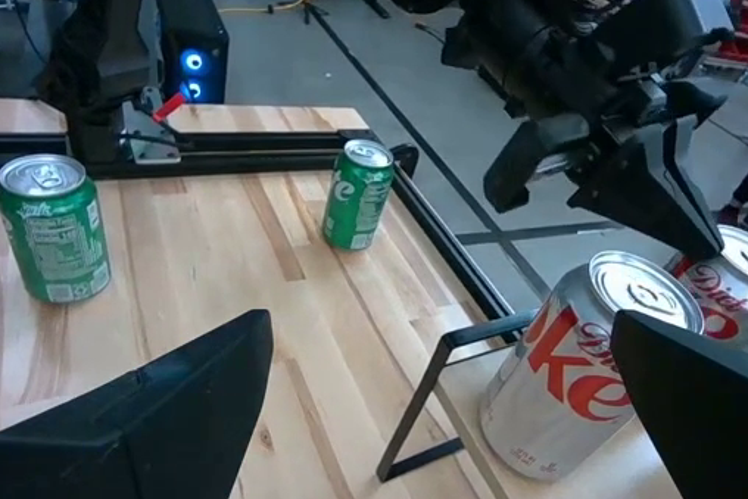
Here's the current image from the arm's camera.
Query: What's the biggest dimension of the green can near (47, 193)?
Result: 12.5 centimetres.
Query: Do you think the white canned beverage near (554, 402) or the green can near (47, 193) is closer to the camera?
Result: The white canned beverage.
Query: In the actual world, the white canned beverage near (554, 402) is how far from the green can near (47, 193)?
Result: 37.4 centimetres.
